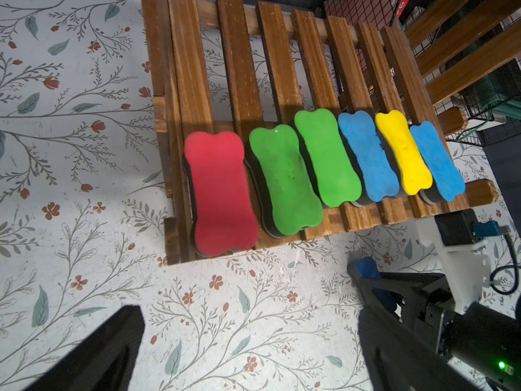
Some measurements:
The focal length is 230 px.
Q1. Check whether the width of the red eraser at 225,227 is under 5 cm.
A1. Yes

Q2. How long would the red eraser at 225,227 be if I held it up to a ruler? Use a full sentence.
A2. The overall length of the red eraser at 225,227 works out to 6.5 cm.

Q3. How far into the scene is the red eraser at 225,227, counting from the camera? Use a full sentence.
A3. In this image, the depth of the red eraser at 225,227 is roughly 12.8 cm.

